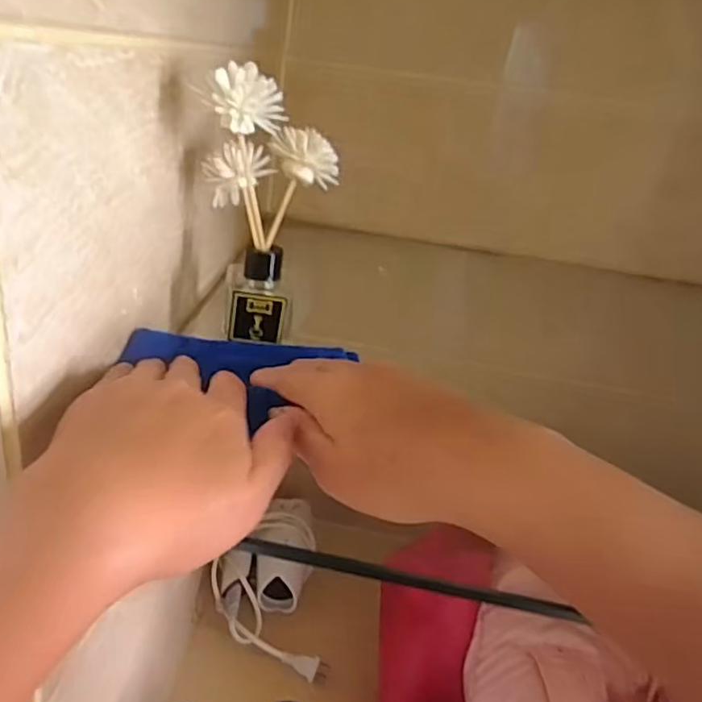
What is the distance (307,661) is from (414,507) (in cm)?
49.4

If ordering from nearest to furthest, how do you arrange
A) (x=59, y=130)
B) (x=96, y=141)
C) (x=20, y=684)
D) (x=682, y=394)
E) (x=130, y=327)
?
(x=20, y=684) < (x=59, y=130) < (x=96, y=141) < (x=130, y=327) < (x=682, y=394)

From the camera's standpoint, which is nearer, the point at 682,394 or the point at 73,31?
the point at 73,31

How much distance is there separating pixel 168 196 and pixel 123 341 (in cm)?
9.2

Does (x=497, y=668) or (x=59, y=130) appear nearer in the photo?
(x=59, y=130)

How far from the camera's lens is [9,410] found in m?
0.213

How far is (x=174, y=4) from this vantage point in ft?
1.026

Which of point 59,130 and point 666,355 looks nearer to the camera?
point 59,130

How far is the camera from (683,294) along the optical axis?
703mm

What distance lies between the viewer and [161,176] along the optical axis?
1.101 ft

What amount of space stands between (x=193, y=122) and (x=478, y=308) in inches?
20.96

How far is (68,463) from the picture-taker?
193mm

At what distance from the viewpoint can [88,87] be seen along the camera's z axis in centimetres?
23.7

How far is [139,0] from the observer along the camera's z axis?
271 mm

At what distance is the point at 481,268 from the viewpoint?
0.798 m

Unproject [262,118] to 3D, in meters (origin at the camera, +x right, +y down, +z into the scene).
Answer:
(-0.047, -0.114, 0.318)

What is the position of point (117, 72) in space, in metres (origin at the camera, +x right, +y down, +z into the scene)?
(-0.100, -0.116, 0.262)

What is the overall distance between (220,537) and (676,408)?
25.73 inches

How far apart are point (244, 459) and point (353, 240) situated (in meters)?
0.576

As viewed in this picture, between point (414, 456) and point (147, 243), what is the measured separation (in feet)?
0.640

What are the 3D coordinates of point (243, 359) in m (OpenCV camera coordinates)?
(-0.062, 0.006, 0.347)

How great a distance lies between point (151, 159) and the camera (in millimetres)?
316

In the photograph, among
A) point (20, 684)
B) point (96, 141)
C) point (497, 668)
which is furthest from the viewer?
point (497, 668)
